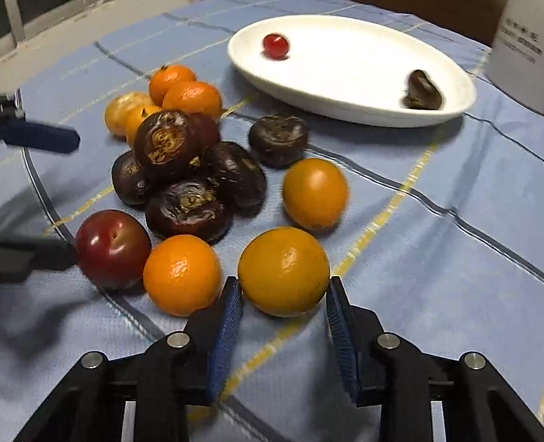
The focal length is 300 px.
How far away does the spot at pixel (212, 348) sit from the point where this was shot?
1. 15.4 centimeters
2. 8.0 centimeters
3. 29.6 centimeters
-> 2.
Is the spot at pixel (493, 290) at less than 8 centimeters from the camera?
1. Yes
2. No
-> 2.
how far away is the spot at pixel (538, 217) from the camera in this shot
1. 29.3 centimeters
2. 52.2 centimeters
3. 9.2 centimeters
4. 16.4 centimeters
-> 4.
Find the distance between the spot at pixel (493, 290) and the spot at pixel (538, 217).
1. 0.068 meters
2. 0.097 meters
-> 2.
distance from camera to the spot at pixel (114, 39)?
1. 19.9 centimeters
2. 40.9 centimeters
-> 2.
